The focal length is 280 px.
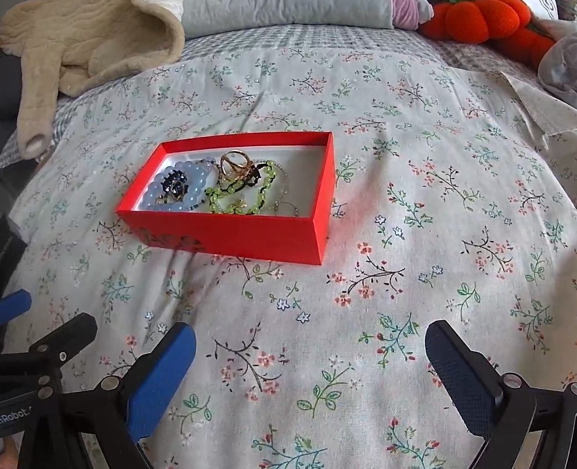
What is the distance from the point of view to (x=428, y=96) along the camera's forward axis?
1.137 ft

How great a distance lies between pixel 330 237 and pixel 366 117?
19.8cm

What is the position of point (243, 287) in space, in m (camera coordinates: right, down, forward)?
(-0.035, 0.040, 0.208)

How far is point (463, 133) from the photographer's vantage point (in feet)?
0.95

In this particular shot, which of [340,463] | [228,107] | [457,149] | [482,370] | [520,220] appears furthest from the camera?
[228,107]

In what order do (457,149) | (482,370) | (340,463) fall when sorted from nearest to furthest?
(482,370), (340,463), (457,149)

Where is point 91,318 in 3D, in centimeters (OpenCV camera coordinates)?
(-12.3, 4.9, 13.2)

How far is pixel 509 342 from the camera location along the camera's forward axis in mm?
149

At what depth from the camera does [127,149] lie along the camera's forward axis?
359 millimetres

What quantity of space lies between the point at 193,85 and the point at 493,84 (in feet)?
1.78

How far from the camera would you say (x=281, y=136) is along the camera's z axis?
22.4 centimetres

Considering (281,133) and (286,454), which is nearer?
(286,454)

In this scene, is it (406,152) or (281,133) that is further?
(406,152)

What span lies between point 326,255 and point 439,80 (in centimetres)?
37.5

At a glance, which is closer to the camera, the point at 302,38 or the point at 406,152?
the point at 406,152

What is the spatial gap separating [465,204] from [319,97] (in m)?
0.27

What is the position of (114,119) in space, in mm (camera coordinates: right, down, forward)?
(-383, -250, 474)

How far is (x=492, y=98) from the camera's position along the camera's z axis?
1.077 feet

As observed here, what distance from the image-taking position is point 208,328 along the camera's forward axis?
19.1 centimetres

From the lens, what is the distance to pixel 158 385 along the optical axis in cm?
7.3

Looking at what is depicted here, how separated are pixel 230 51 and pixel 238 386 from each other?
53.5cm

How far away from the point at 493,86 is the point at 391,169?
33.2 cm

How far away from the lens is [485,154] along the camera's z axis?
25.8 cm
